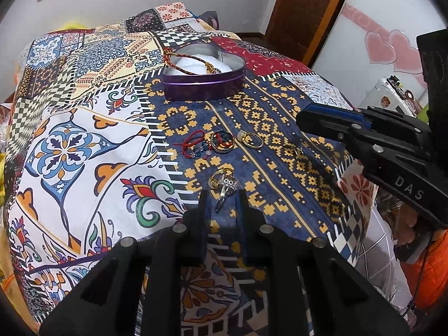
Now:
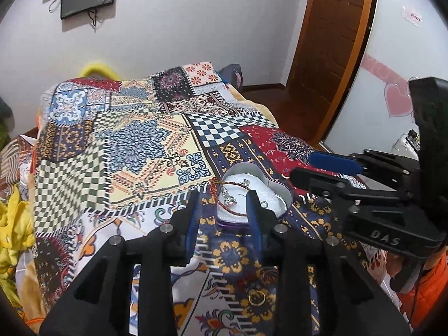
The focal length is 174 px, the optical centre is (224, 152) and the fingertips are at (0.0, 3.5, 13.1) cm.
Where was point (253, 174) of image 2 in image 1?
[208, 54]
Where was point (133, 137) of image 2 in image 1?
[100, 49]
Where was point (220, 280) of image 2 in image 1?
[161, 144]
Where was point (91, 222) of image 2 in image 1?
[49, 111]
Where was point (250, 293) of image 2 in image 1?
[198, 161]
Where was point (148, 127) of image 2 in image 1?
[114, 41]
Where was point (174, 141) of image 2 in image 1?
[137, 45]
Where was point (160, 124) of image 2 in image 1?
[126, 37]
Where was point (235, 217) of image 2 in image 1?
[183, 75]
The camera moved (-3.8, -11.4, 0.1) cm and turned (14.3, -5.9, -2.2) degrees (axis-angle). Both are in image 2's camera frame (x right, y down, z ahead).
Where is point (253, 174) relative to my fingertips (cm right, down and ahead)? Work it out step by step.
Match in image 1: (208, 54)
Lens distortion: too large to triangulate
Depth ≈ 24.8 cm
Right of the camera = (x - centre x) * depth / focal length = (253 - 224) * 24.8 / 174 = 4.1 cm
Down from the camera = (y - centre y) * depth / focal length = (174 - 152) * 24.8 / 174 = 3.1 cm
Offset = (right, down, depth) - fingertips = (4.1, 3.1, 24.8) - (0.0, 3.5, 13.1) = (4.1, -0.4, 11.7) cm
Would closing now pinch that exact spot? no
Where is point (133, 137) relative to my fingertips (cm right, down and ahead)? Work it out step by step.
Match in image 1: (100, 49)
Lens distortion: too large to triangulate
Depth ≈ 29.2 cm
Right of the camera ≈ -17.1 cm
Down from the camera ≈ -2.9 cm
Offset = (right, down, depth) - fingertips = (-17.1, -2.9, 29.2) - (0.0, 3.5, 13.1) = (-17.1, -6.4, 16.1) cm
Would closing now pinch that exact spot? no
